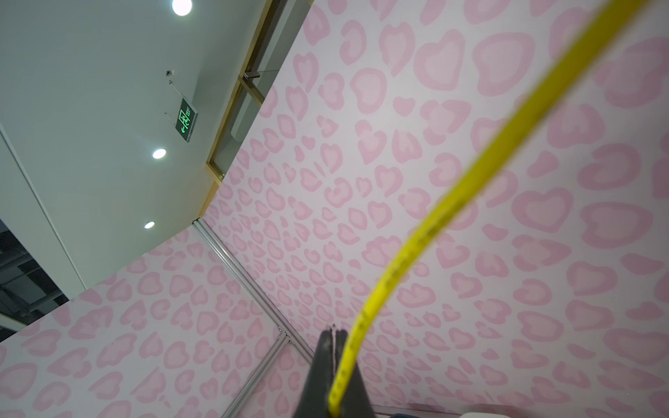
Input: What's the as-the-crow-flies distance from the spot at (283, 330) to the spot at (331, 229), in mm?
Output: 545 mm
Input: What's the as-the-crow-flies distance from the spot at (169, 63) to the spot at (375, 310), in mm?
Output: 2265 mm
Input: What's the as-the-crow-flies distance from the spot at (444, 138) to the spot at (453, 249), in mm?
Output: 210 mm
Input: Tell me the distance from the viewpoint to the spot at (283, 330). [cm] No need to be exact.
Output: 94 cm
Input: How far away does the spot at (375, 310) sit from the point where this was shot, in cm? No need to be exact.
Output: 6 cm
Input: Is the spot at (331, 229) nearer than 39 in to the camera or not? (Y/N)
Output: Y
